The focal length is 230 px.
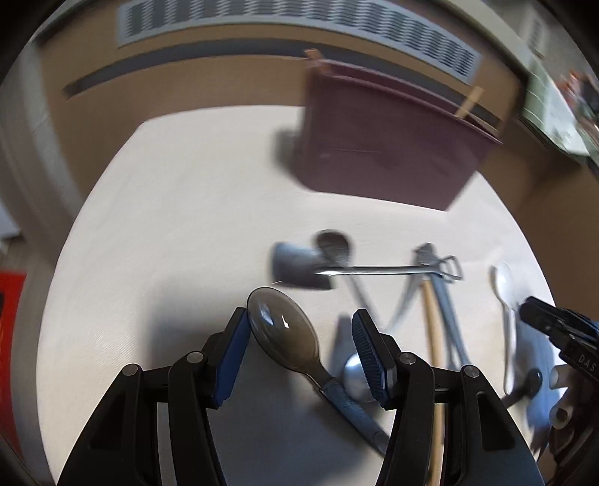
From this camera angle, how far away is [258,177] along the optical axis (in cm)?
20.1

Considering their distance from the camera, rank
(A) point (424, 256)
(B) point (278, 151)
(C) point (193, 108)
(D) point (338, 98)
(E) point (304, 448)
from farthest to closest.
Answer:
1. (C) point (193, 108)
2. (B) point (278, 151)
3. (A) point (424, 256)
4. (D) point (338, 98)
5. (E) point (304, 448)

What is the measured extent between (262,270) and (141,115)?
35.0 centimetres

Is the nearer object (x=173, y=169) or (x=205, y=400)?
(x=205, y=400)

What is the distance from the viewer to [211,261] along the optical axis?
0.475 ft

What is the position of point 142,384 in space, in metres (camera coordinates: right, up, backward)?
(-0.056, -0.047, -0.057)

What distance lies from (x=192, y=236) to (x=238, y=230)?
0.035m

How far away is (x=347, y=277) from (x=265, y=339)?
7.1 centimetres

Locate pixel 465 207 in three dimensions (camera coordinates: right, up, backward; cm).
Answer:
(21.2, 5.8, -23.6)

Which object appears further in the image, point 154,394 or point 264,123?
point 264,123

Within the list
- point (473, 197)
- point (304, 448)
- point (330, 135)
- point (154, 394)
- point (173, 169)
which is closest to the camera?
point (154, 394)

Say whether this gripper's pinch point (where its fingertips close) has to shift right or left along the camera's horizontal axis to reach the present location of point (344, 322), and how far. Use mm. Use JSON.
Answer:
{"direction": "right", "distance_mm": 27}

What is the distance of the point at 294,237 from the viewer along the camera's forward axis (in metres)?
0.166

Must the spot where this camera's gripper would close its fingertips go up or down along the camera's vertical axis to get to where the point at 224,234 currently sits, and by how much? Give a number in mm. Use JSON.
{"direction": "up", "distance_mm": 47}

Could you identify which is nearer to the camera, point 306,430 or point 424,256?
point 306,430

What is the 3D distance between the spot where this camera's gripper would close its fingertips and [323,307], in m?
0.016

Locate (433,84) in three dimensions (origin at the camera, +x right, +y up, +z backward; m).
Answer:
(0.235, 0.297, -0.274)

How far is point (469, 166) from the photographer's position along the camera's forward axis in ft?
0.545

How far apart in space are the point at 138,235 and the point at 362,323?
167mm

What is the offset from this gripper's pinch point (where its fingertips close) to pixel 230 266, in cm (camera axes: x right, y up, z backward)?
(-4.6, 2.6, -1.4)

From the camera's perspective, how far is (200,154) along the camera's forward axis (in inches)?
8.34

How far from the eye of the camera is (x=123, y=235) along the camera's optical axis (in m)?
0.144

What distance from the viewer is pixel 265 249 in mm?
157

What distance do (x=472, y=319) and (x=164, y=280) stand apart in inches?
9.18

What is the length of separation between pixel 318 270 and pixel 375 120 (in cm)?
11.5

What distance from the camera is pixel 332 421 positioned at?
99 mm

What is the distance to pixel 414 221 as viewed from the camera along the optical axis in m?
0.199
